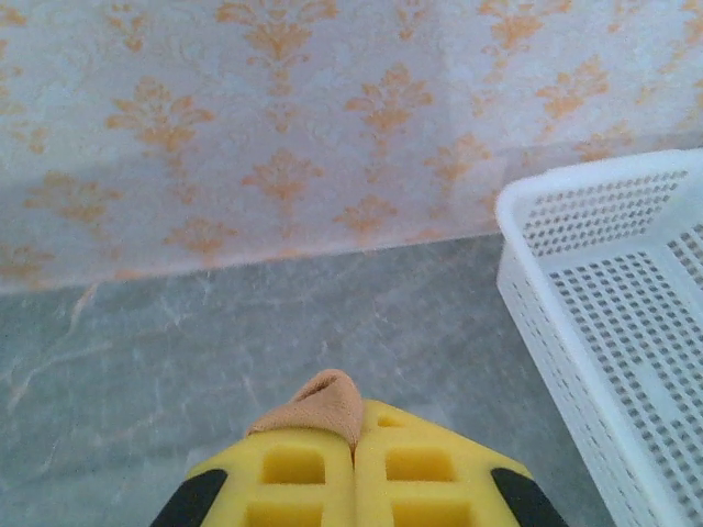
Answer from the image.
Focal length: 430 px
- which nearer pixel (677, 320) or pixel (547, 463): pixel (547, 463)
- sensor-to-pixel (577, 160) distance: 15.3 inches
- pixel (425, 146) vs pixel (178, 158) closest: pixel (178, 158)
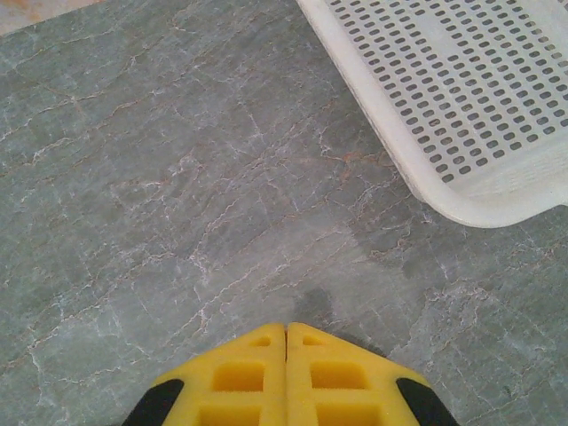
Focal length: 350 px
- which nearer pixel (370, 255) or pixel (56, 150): pixel (370, 255)
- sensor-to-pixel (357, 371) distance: 2.8 inches
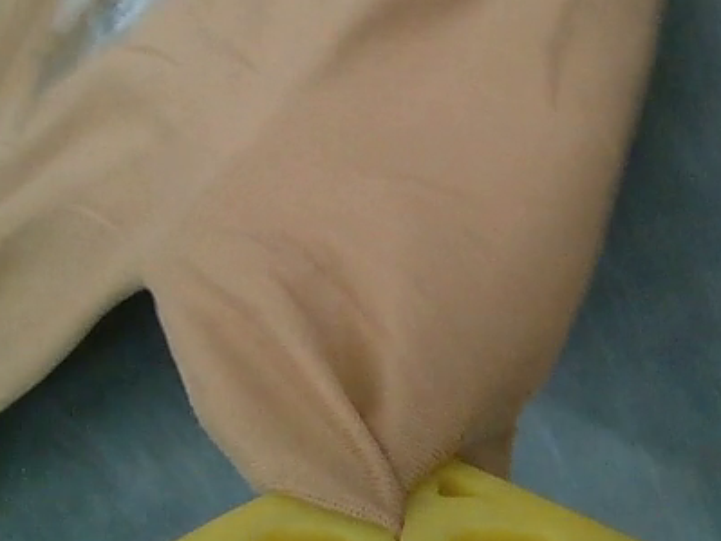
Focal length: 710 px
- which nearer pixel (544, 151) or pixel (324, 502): pixel (324, 502)
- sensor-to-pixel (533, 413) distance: 10.2 inches
